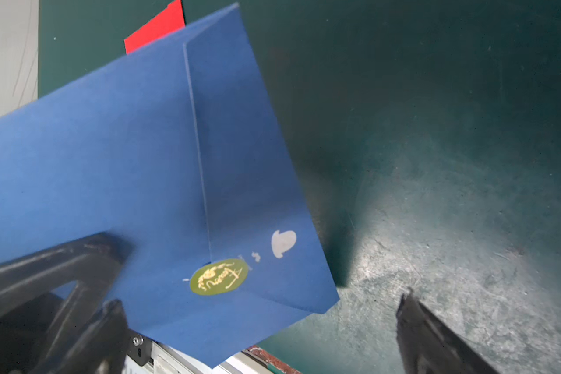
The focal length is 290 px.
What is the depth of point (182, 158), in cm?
10.1
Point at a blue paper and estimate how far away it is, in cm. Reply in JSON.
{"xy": [148, 154], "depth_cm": 9.6}
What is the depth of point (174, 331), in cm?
17.2
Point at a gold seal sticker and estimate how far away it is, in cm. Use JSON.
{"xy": [218, 277], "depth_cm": 15.0}
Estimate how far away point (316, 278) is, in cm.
18.9
